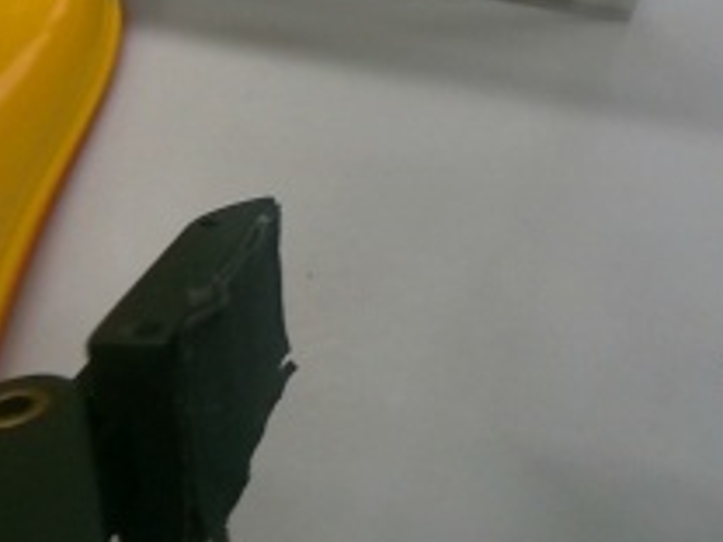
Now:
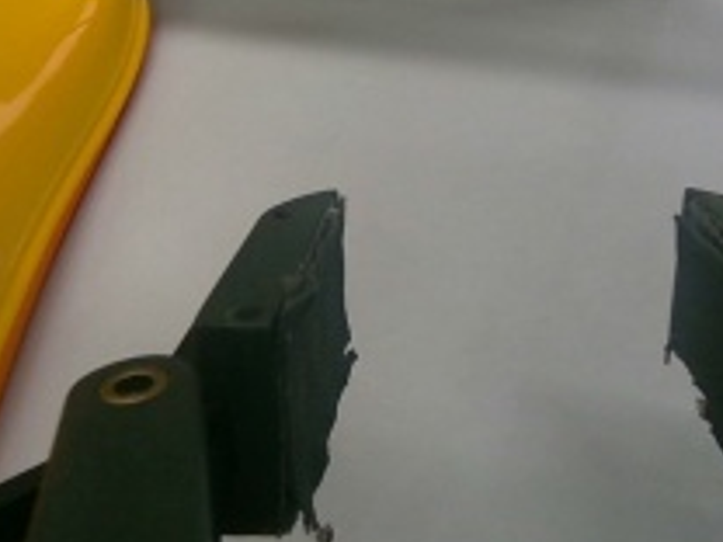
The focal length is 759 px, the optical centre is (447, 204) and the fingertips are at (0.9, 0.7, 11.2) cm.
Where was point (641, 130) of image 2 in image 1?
[605, 155]
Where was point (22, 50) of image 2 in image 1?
out of view
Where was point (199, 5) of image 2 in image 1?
[170, 5]
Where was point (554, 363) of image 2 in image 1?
[521, 383]
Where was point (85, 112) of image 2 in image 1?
[59, 111]
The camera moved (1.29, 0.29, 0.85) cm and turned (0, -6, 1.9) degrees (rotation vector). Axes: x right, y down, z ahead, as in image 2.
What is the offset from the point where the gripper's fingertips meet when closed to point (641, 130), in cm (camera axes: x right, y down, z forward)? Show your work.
Same point in image 1: (605, 155)
Lens distortion: small
With the camera's turn undone = (605, 155) rotated by (0, 6, -1.9) degrees = (688, 147)
Parallax in x = 688 - 641 = 47 px
Pixels from centre = 688 - 447 = 241 px
Depth = (focal length * move right - pixels from centre * move ahead) / parallax = (759 * 1.29 - 241 * 0.85) / 47 = (979.11 - 204.85) / 47 = 774.26 / 47 = 16.5 cm
Right of the camera = (x - centre x) * depth / focal length = (641 - 447) * 16.5 / 759 = 4.2 cm
Down from the camera = (y - centre y) * depth / focal length = (130 - 204) * 16.5 / 759 = -1.6 cm
From the fingertips = (right, down, depth) - fingertips = (4.2, -1.6, 16.5) - (0.9, 0.7, 11.2) = (3.3, -2.3, 5.3) cm
If I closed now, would that point be between the fingertips? no
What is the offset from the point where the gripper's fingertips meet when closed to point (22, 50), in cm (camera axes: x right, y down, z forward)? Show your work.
Same point in image 1: out of view, so can't triangulate
Depth by eye ≈ 17.8 cm
Right of the camera = (x - centre x) * depth / focal length = (22 - 447) * 17.8 / 759 = -10.0 cm
Down from the camera = (y - centre y) * depth / focal length = (50 - 204) * 17.8 / 759 = -3.6 cm
From the fingertips = (right, down, depth) - fingertips = (-10.0, -3.6, 17.8) - (0.9, 0.7, 11.2) = (-10.9, -4.3, 6.6) cm
If I closed now, would that point be between the fingertips? no
